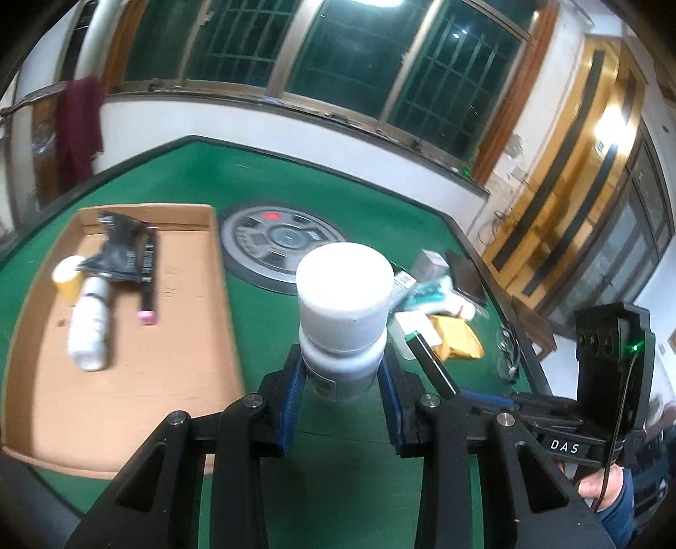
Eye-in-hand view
Prompt: I want to know how far the white lid @ [341, 279] is from the camera. Answer in a sentence.
Response: The range from the camera to the white lid @ [341, 279] is 7.9 cm.

Prompt: Width of the white lid @ [341, 279] please. Answer in a sentence.
Response: Side to side, the width of the white lid @ [341, 279] is about 3.1 cm.

Prompt: Depth reading at the black packet @ [123, 229]? Answer in a sentence.
Response: The estimated depth of the black packet @ [123, 229] from the camera is 19.1 cm.

